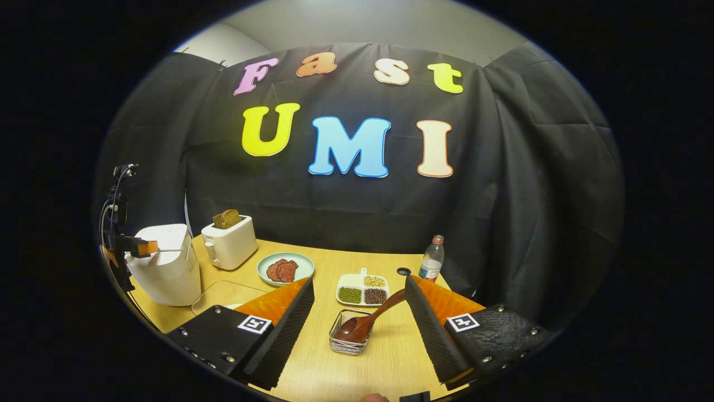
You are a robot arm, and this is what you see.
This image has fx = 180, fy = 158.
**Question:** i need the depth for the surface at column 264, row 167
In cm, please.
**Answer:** ~75.2 cm.

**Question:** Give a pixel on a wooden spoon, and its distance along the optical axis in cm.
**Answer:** column 365, row 319, 27.6 cm

